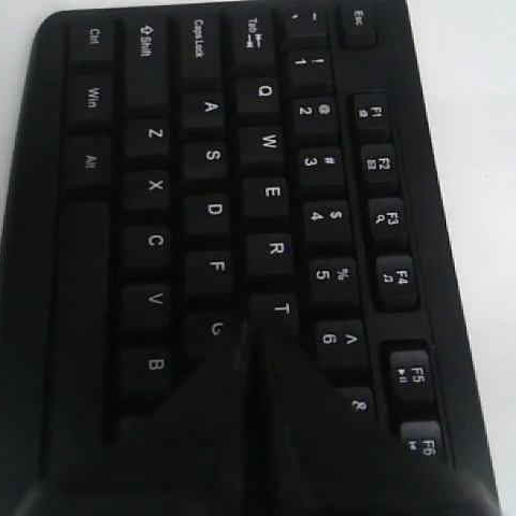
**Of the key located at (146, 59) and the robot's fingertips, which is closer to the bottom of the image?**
The robot's fingertips.

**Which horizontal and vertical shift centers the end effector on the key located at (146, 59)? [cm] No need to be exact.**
Left: 4 centimetres, up: 7 centimetres.

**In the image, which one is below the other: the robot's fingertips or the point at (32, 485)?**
The point at (32, 485).

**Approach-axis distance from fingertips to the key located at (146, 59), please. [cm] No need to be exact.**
~9 centimetres.

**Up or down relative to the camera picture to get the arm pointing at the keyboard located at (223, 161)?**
Up.

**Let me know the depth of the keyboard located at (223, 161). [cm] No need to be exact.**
~17 centimetres.

